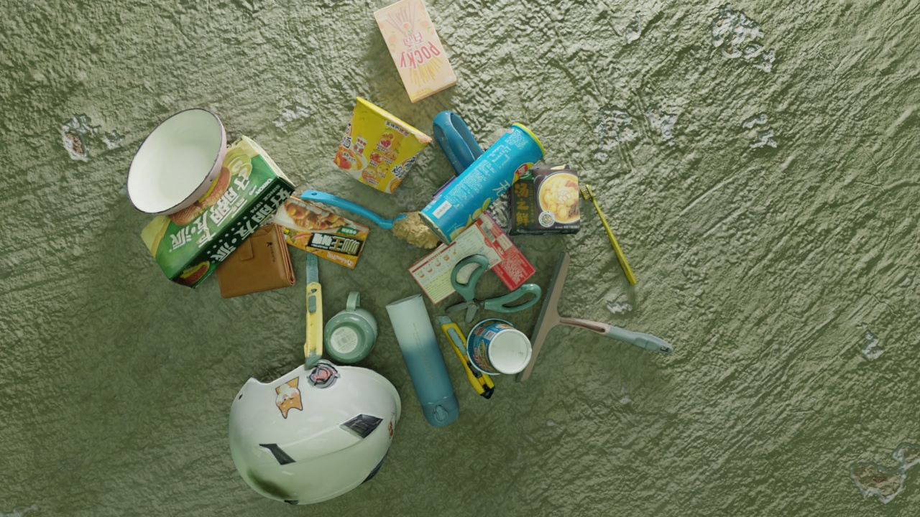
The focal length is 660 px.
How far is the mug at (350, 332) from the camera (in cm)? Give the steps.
Opposite edges: (350, 291), (350, 363)
Actual span across the line of sight ≈ 11.8 cm
Span in the image = 363 − 291 = 72 px
Distance from the camera = focal length × actual span ÷ span in the image = 660 × 11.8 ÷ 72 = 108.2 cm
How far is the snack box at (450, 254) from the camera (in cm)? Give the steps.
Opposite edges: (421, 288), (501, 229)
Actual span across the line of sight ≈ 16.3 cm
Span in the image = √((501 − 421)² + (288 − 229)²) = 99 px
Distance from the camera = focal length × actual span ÷ span in the image = 660 × 16.3 ÷ 99 = 108.7 cm
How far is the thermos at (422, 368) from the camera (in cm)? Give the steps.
Opposite edges: (403, 298), (446, 425)
Actual span across the line of sight ≈ 22.4 cm
Span in the image = √((446 − 403)² + (425 − 298)²) = 134 px
Distance from the camera = focal length × actual span ÷ span in the image = 660 × 22.4 ÷ 134 = 110.3 cm
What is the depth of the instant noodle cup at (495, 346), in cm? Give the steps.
Opposite edges: (466, 346), (531, 346)
Actual span across the line of sight ≈ 10.7 cm
Span in the image = 531 − 466 = 65 px
Distance from the camera = focal length × actual span ÷ span in the image = 660 × 10.7 ÷ 65 = 108.6 cm
